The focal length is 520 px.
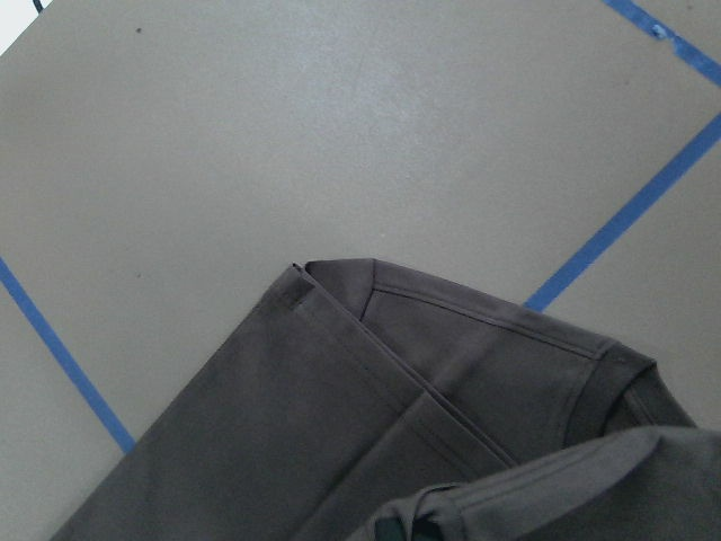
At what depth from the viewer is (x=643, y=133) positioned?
0.29 metres

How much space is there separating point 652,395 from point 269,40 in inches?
12.39

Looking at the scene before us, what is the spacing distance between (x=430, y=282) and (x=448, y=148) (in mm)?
82

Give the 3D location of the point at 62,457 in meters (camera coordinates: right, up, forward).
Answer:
(-0.189, -0.119, 0.328)

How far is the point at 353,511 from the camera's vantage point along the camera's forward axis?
0.29 metres

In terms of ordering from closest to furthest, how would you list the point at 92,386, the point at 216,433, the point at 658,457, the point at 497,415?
the point at 658,457
the point at 497,415
the point at 216,433
the point at 92,386

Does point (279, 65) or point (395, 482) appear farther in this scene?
point (279, 65)

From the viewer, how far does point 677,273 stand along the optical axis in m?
0.28

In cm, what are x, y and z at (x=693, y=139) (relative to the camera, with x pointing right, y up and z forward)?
(18.1, 7.1, 28.4)

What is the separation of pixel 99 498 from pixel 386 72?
0.32m

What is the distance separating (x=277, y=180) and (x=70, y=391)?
190mm

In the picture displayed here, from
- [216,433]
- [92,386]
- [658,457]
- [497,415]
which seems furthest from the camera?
[92,386]

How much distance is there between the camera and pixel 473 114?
0.31 metres

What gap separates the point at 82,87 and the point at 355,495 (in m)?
0.33

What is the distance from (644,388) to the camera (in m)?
0.27

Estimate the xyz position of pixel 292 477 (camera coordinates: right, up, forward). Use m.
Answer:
(-0.040, -0.119, 0.297)

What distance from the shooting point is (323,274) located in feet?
1.02

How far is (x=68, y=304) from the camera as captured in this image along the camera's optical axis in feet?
1.13

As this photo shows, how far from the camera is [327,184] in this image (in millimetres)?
323

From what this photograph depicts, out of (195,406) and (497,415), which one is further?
(195,406)

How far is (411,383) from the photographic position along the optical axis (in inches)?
11.48

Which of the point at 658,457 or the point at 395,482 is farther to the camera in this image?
the point at 395,482

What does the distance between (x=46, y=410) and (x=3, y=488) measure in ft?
0.18
